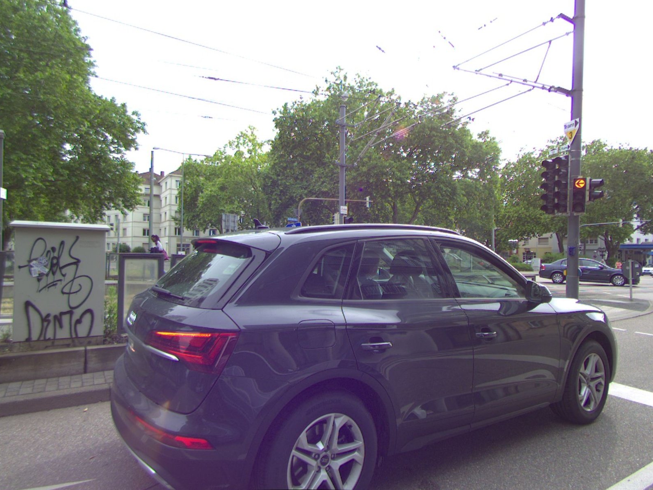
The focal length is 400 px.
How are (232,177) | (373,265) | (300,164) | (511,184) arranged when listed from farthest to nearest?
(511,184)
(232,177)
(300,164)
(373,265)

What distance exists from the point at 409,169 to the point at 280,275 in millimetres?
36825

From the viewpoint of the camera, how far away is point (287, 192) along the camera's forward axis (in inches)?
2129

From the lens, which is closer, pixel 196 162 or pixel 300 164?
pixel 300 164

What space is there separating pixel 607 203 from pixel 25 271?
2972 inches

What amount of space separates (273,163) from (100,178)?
19.3 metres

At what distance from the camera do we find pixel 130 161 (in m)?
31.2

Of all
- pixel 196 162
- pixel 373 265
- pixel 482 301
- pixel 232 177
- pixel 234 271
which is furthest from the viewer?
pixel 196 162

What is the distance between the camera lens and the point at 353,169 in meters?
37.9

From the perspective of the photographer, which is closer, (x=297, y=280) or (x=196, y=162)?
(x=297, y=280)

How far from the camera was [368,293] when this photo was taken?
3.59m

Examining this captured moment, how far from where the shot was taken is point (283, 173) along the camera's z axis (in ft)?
148

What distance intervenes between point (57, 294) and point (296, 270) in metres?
3.12

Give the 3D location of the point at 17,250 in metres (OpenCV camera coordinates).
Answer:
(-3.04, 0.05, 3.79)

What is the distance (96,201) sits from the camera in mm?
30352

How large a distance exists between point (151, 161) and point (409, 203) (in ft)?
109

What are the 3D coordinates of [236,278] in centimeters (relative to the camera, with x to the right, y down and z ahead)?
(-47, 17, 207)

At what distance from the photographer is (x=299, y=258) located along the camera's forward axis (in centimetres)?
232

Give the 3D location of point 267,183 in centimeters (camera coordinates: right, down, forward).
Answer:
(-660, -664, 4470)

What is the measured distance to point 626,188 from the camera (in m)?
60.9

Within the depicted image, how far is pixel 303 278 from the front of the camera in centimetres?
221

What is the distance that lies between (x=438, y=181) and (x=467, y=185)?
598 cm

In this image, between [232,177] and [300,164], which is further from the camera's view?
[232,177]
